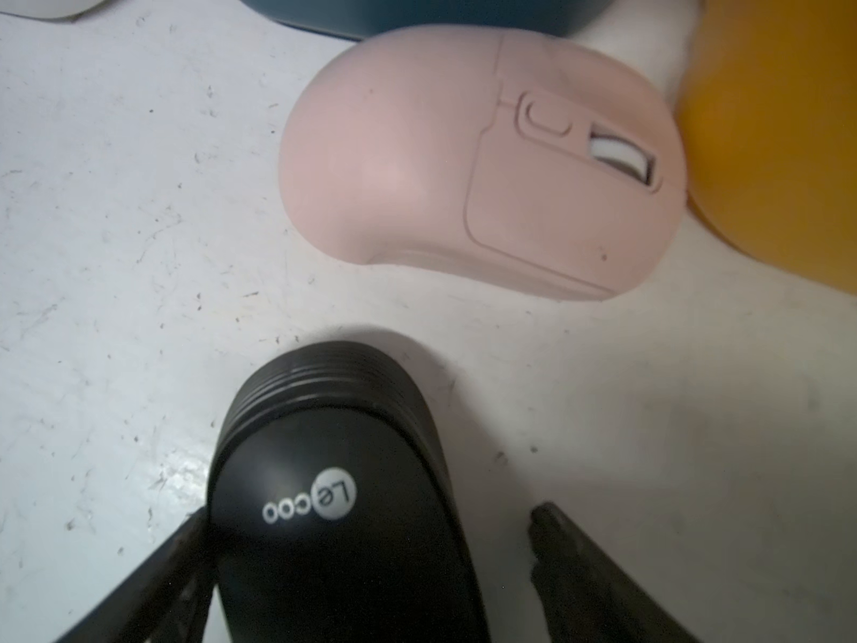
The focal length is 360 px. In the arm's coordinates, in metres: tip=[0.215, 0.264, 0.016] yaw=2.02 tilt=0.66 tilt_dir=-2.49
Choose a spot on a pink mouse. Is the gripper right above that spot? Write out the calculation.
Pink mouse: pixel (450, 167)
Spot straight below the gripper: (381, 513)
Error right in the picture: about 0.019 m
Error up in the picture: about 0.077 m
Picture right, in the arm's axes = (cos(yaw), sin(yaw)) = (cos(2.02), sin(2.02)) = (-0.434, 0.901)
Picture up, in the arm's axes = (-sin(yaw), cos(yaw)) = (-0.901, -0.434)
Move = error right * picture right + error up * picture up = 0.019 * (-0.434, 0.901) + 0.077 * (-0.901, -0.434) = (-0.078, -0.016) m
Goal = tip + move = (0.215, 0.264) + (-0.078, -0.016) = (0.137, 0.248) m
Distance to move = sqrt((-0.078)^2 + (-0.016)^2) = 0.080 m
Lined up (within 0.02 m)? 0.080 >= 0.02, so no
